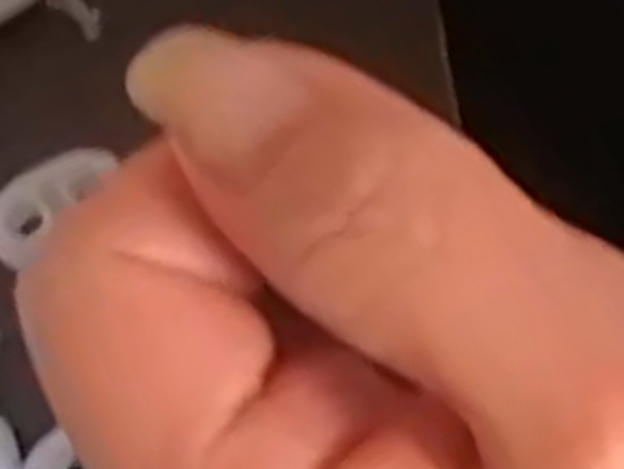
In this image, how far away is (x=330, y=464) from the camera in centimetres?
13.4

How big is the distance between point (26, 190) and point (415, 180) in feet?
0.356

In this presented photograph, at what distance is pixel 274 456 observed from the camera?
13.3cm

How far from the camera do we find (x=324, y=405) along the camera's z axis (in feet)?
0.458

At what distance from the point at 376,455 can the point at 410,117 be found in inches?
1.29

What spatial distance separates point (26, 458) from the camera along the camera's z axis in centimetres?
21.0

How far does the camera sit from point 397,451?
0.445 ft

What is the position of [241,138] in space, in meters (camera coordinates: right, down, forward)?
(-0.007, -0.009, 0.141)

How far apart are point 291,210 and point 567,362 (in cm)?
3.0

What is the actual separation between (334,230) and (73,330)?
2.9 centimetres

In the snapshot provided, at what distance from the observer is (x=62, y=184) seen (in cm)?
22.4

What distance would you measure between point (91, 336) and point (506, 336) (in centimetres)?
4.2

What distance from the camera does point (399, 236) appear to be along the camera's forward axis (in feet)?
0.418

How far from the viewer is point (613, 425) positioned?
120mm

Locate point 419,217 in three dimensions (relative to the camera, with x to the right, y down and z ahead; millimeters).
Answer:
(10, -1, 128)

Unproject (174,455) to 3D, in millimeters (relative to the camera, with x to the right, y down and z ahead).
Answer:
(-13, 21, 135)

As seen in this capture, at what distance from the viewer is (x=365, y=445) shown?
0.448ft
